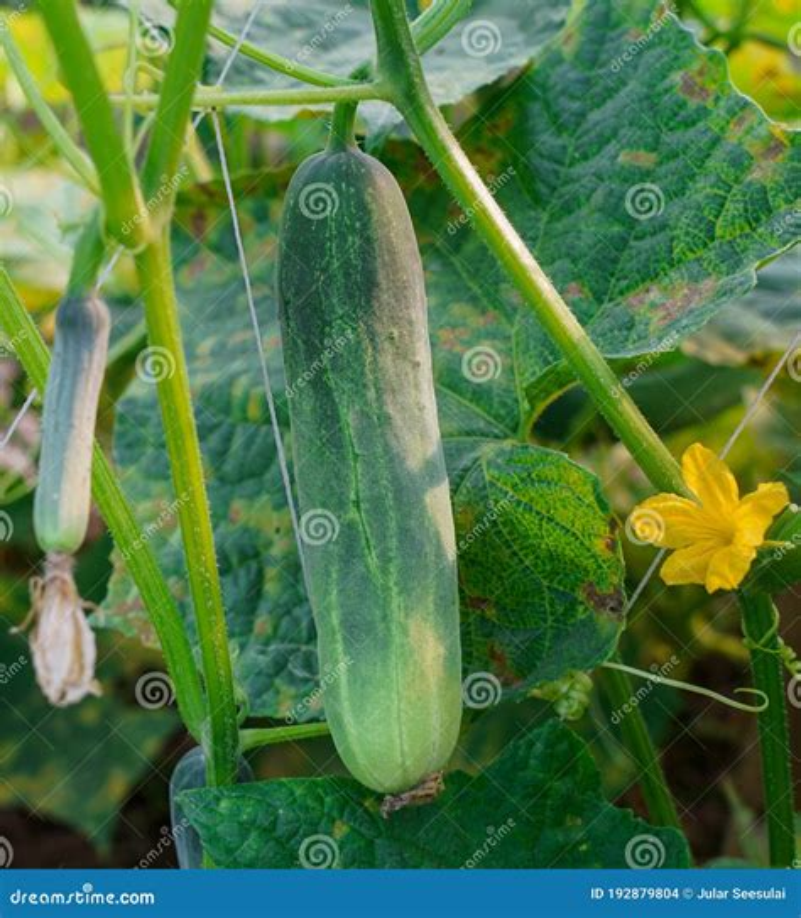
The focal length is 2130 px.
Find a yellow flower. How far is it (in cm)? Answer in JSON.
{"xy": [708, 523], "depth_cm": 60.3}
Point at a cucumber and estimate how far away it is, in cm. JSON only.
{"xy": [369, 469], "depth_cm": 58.3}
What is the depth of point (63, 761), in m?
0.885
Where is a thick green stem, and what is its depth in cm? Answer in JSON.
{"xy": [193, 502], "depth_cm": 57.7}
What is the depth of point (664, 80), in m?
0.684
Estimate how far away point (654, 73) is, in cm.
68.9
